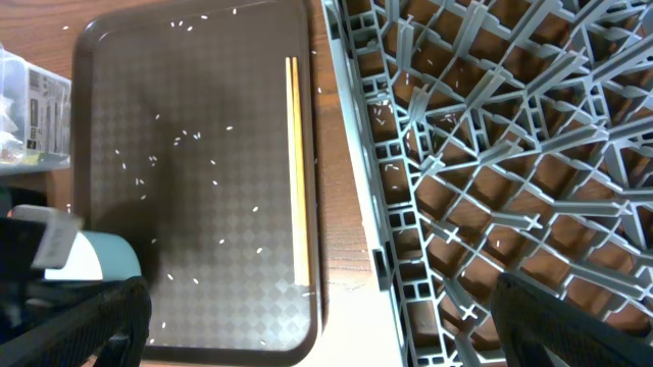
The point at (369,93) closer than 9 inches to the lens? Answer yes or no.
no
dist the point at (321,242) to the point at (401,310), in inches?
approx. 3.9 inches
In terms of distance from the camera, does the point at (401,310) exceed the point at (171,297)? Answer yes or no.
no
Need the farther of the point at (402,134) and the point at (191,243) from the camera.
the point at (191,243)
